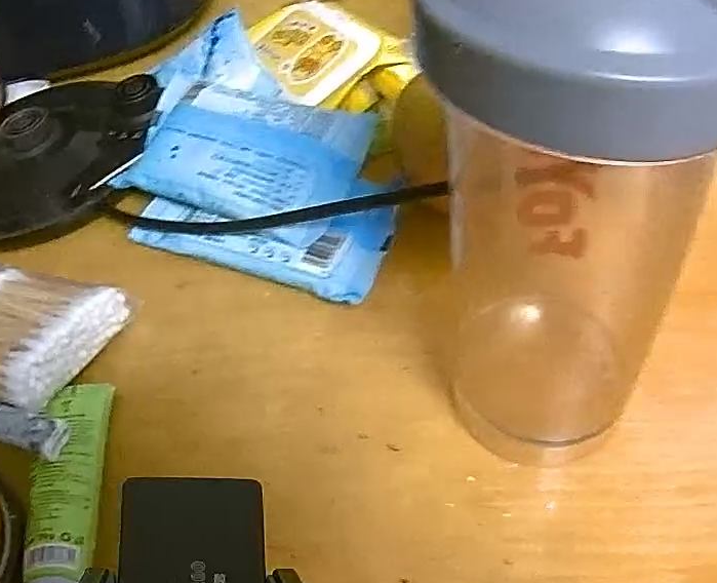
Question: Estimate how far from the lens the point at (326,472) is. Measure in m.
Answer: Depth: 0.279 metres.

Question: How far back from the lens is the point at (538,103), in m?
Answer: Estimated at 0.158 metres.

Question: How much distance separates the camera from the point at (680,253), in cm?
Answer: Close to 20.8 centimetres.

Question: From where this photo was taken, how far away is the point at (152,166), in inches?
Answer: Around 14.3 inches.

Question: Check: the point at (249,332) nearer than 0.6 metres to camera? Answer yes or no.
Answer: Yes.

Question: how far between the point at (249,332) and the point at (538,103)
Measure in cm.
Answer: That's roughly 19.5 centimetres.

